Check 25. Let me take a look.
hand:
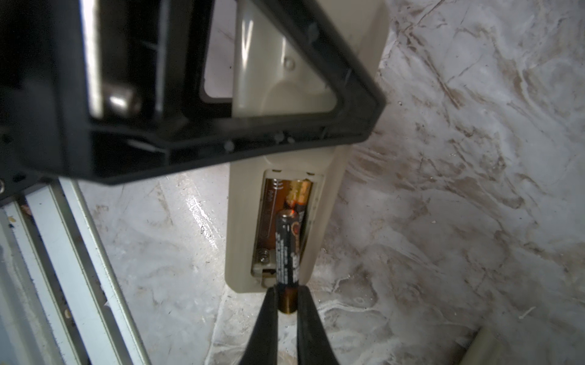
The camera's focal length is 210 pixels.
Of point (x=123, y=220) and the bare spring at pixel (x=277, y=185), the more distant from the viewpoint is point (x=123, y=220).
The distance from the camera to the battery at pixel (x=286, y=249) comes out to 3.4 in.
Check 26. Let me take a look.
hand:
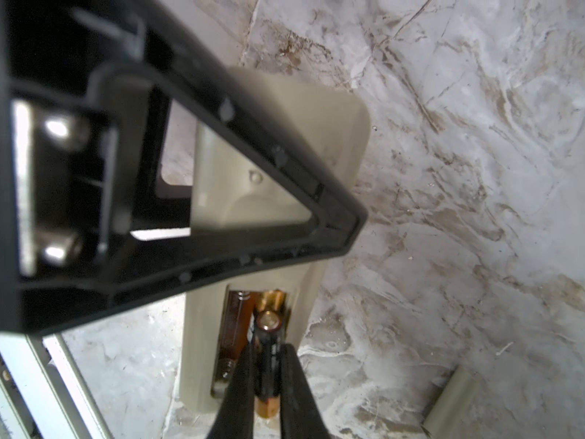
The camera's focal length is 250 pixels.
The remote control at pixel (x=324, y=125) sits 2.5 in from the camera.
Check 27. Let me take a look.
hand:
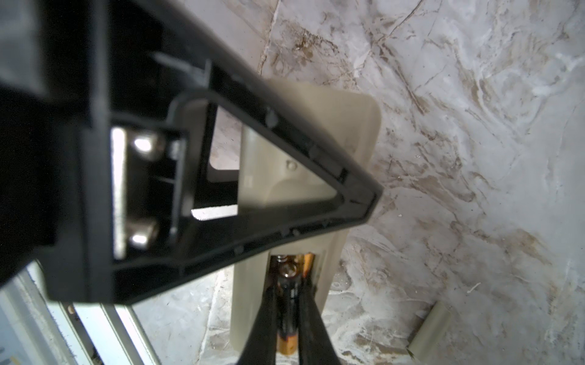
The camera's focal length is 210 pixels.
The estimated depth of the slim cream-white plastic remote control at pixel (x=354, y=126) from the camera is 2.6 in.
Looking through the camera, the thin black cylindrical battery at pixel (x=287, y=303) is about 3.3 in away.
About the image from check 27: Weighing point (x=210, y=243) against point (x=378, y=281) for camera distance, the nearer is point (x=210, y=243).
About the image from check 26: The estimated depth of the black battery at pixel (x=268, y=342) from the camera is 3.2 in.
